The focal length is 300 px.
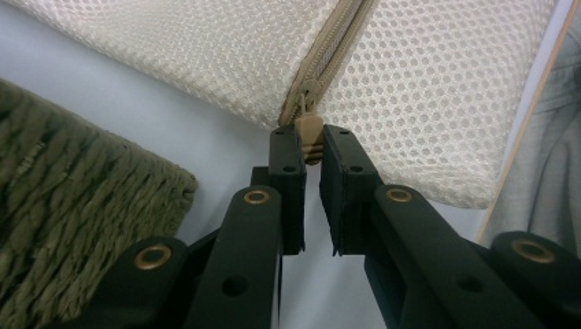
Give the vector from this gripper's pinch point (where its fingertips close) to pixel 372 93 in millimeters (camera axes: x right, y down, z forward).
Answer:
(27, -23, 9)

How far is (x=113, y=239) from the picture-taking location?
90mm

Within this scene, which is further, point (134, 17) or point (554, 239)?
point (554, 239)

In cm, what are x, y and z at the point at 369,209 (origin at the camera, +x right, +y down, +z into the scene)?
(2.2, 1.2, 8.1)

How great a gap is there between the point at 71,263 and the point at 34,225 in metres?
0.02

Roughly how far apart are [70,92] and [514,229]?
26.7 cm

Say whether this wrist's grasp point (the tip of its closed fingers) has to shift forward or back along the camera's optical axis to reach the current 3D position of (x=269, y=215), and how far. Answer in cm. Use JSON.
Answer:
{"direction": "back", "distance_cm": 3.8}

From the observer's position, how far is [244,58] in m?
0.12

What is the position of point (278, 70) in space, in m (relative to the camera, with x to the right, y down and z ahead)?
(-0.004, -0.036, 0.113)

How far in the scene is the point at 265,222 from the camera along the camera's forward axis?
0.07 meters

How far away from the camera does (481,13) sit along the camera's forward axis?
124 mm

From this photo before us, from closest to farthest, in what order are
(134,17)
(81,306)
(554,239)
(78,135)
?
(78,135) < (81,306) < (134,17) < (554,239)

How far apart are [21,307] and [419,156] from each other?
0.12m

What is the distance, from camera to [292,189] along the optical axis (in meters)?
0.08

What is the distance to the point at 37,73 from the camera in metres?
0.15

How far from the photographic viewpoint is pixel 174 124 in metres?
0.14

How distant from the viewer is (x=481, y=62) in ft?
0.38

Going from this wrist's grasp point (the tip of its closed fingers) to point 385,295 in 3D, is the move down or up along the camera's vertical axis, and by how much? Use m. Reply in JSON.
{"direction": "down", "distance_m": 0.036}

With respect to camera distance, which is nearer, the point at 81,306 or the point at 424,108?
the point at 81,306

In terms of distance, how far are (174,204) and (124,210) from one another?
0.097 ft

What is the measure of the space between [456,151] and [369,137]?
3.2 centimetres

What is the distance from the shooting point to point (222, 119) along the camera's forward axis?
14.3 cm

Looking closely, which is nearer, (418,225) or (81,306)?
(418,225)

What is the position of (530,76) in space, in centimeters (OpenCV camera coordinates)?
(12.6, -4.7, 15.5)

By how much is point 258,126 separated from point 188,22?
6.0 centimetres

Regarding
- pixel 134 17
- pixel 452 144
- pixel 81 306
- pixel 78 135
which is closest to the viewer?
pixel 78 135

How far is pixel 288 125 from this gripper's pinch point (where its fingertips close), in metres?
0.01
